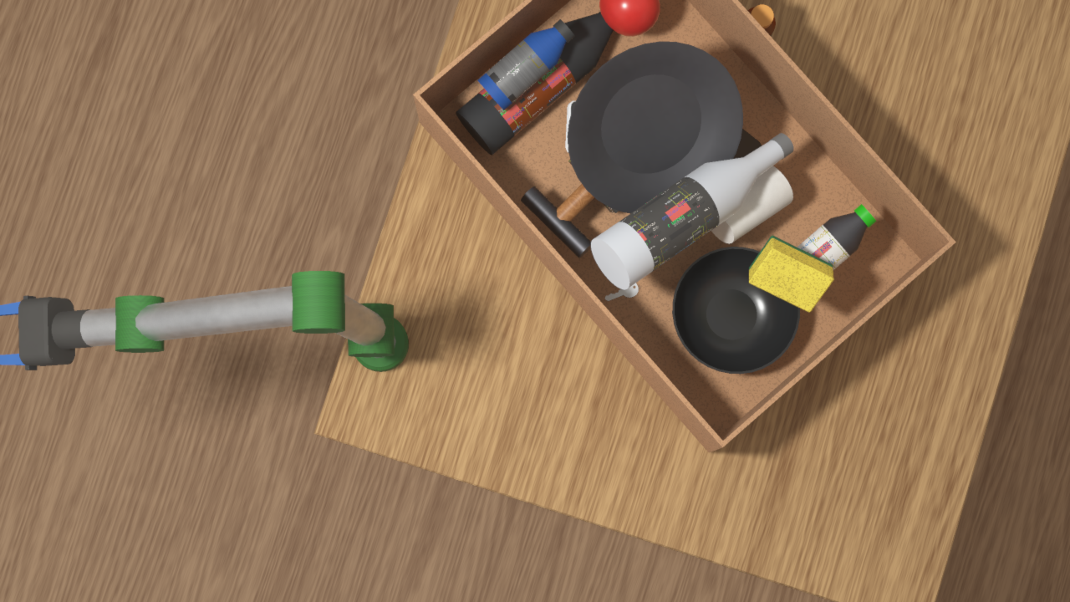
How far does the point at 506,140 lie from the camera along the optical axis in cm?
252.5

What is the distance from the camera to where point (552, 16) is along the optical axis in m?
2.593

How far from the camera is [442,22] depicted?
346.9cm

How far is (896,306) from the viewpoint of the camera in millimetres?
2553

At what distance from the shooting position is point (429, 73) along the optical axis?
11.342 feet

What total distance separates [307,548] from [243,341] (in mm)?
391

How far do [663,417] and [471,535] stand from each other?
35.96 inches

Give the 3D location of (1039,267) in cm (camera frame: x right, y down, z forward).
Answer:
(92.4, -6.0, 342.7)

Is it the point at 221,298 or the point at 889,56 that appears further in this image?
the point at 889,56

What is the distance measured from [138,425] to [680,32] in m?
1.346

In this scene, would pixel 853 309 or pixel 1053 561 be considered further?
pixel 1053 561

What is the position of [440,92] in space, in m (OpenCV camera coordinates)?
(-0.125, -0.277, 2.485)

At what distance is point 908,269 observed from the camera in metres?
2.557

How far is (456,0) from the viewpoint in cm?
347.4

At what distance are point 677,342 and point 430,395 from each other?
343 mm

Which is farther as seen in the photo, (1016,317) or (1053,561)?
(1053,561)

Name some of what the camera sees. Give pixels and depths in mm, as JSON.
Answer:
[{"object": "cup", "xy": [757, 206], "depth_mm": 2458}, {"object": "key", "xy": [624, 293], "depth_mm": 2545}]

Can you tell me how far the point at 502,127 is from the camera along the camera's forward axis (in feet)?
8.219
